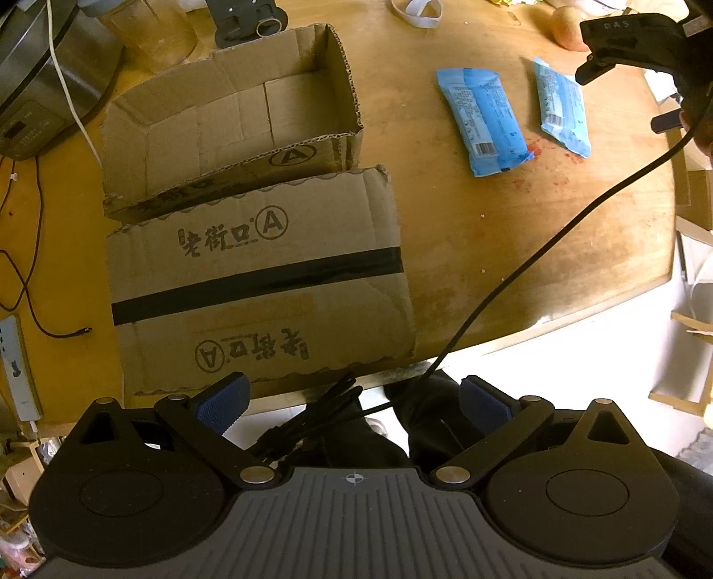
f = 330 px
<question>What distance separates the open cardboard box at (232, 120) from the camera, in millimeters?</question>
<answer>Roughly 286 mm from the viewpoint.</answer>
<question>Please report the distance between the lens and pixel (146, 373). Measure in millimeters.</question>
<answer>About 211 mm from the camera.</answer>
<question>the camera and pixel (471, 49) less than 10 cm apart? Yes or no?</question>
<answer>No.</answer>
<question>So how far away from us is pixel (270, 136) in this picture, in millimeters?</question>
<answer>That's 288 mm.</answer>
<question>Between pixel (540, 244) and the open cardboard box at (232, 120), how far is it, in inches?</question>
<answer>The distance is about 13.4 in.</answer>
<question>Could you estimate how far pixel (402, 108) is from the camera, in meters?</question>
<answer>It's 0.295 m away.</answer>
